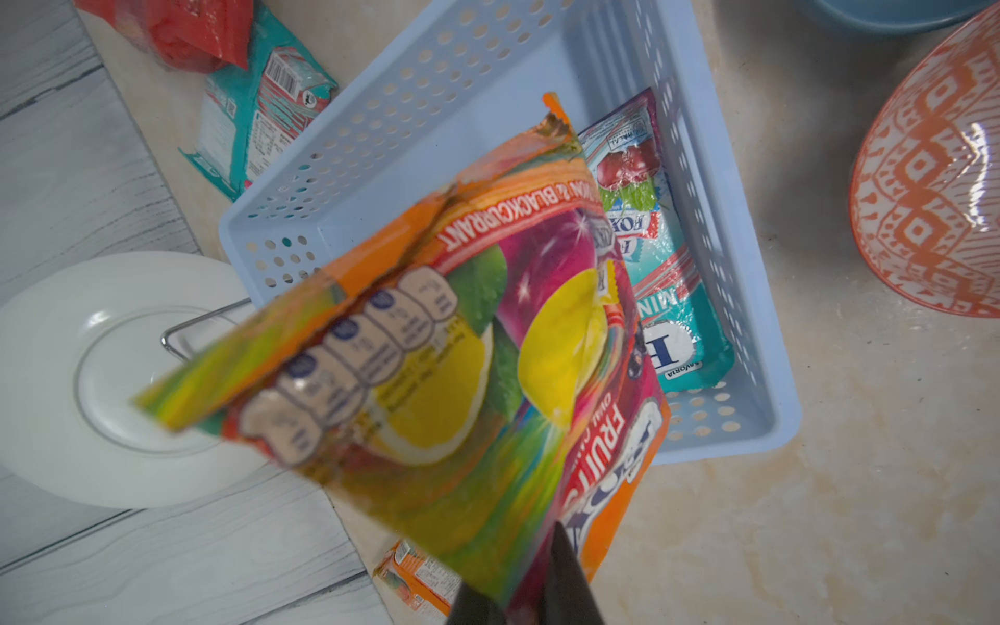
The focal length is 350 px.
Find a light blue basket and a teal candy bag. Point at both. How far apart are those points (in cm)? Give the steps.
Light blue basket: at (453, 87), depth ≈ 22.6 cm
Teal candy bag: at (689, 348), depth ≈ 20.7 cm
Difference in the image plane ≈ 21.2 cm
Depth difference = 22.6 − 20.7 = 1.9 cm
Distance = √(difference in the image plane² + depth difference²) = √(21.2² + 1.9²) = 21.3 cm
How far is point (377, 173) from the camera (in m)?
0.29
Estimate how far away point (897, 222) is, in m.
0.18
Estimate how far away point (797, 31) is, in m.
0.18
